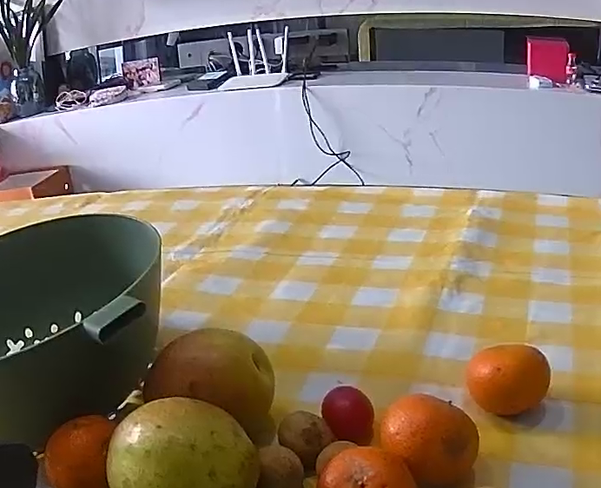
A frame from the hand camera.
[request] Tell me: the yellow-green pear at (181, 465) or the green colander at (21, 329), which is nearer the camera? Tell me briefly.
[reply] the yellow-green pear
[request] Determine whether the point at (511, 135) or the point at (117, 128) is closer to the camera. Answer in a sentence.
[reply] The point at (511, 135) is in front.
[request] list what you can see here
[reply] A green basket, several orange citrus fruits, two larger round fruits, a small red fruit, some small brown fruits, a checkered tablecloth, a white router and a vase with a plant.
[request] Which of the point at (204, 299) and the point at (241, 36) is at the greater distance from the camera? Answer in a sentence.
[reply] The point at (241, 36) is further.
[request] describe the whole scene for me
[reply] Assorted fruit sits next to a green basket on a yellow and white checkered tablecloth. Behind the table is a white marbled cabinet with a router, cables and various small items on top. A leafy plant in a vase stands at the far left.
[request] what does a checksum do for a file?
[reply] It lets you check whether the file's data has been changed or corrupted.
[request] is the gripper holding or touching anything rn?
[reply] Nothing that can be seen.
